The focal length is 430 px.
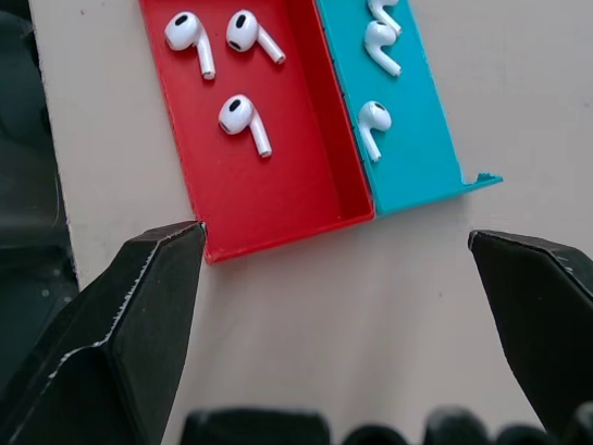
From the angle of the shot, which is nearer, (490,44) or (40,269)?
(490,44)

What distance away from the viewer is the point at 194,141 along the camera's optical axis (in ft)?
0.658

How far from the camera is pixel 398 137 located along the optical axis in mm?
229

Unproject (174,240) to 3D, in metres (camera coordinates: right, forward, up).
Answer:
(-0.023, 0.082, -0.003)

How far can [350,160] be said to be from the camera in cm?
19.8

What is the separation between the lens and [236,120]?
0.645 feet

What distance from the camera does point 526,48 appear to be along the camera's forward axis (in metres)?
0.265

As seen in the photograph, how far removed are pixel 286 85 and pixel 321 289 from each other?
0.340ft

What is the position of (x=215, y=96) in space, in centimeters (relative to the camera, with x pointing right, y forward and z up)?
(-3.9, 20.6, 6.1)

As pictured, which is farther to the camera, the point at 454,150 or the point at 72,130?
the point at 454,150

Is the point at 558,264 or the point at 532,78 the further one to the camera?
the point at 532,78

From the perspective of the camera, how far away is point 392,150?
0.227m

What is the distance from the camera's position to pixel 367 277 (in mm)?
215

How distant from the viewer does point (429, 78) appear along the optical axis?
23.9 centimetres

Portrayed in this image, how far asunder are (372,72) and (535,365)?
0.188 meters

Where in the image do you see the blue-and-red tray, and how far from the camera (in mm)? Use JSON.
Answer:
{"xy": [296, 208], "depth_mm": 208}

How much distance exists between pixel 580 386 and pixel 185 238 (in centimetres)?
7.5

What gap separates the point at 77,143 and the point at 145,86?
0.130ft
